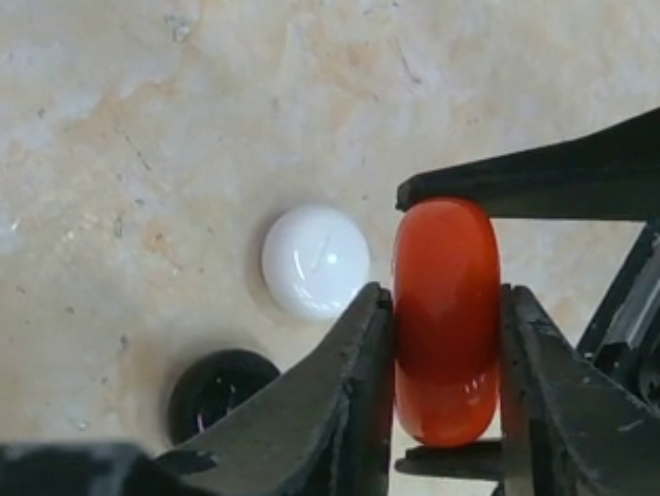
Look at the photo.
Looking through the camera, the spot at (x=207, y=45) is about 0.350m away.
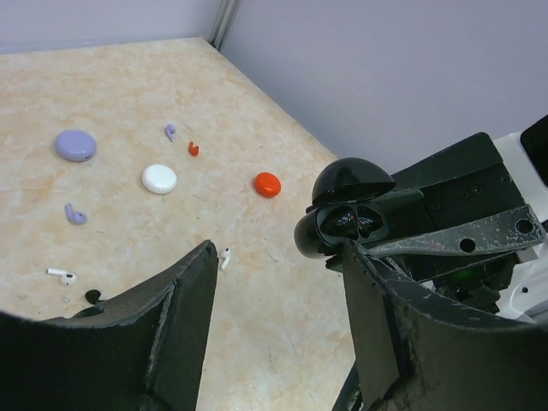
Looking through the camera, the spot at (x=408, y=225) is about 0.212m away.
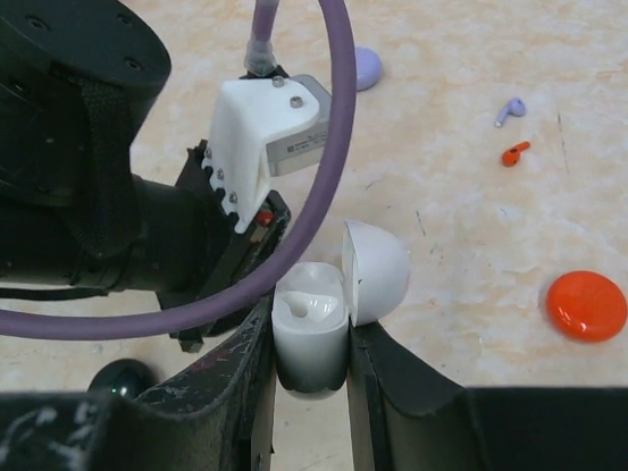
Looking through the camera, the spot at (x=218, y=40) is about 0.525m away.
